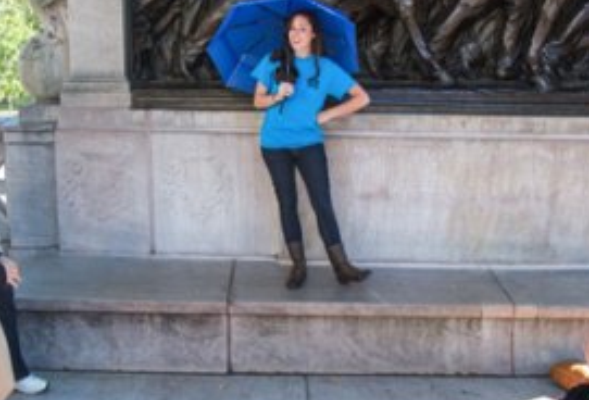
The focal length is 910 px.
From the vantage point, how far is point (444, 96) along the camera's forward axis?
7.16 m

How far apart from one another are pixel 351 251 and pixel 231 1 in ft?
7.29

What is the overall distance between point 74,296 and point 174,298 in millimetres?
634

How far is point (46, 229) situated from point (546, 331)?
3946 millimetres

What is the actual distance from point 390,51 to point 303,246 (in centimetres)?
220

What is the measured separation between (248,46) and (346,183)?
4.18ft

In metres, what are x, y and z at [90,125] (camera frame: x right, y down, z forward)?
(-1.53, -0.57, 7.19)

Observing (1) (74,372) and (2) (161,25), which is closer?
(1) (74,372)

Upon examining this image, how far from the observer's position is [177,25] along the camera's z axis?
7.69 meters

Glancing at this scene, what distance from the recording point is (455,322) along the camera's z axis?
5900 mm

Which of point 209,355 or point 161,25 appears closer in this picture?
point 209,355

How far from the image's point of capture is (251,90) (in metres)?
6.65

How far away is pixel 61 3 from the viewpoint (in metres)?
7.57

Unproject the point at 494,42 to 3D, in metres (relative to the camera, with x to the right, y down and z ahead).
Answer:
(1.72, -1.36, 7.70)

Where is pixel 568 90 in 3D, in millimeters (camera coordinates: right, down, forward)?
(2263, -912, 7297)

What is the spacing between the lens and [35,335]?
6125mm

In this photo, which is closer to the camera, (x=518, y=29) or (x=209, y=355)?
(x=209, y=355)

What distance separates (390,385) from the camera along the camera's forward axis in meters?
5.77

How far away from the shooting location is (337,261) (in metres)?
6.31

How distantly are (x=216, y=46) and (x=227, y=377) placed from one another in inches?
89.0

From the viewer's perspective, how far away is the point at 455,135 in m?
6.86
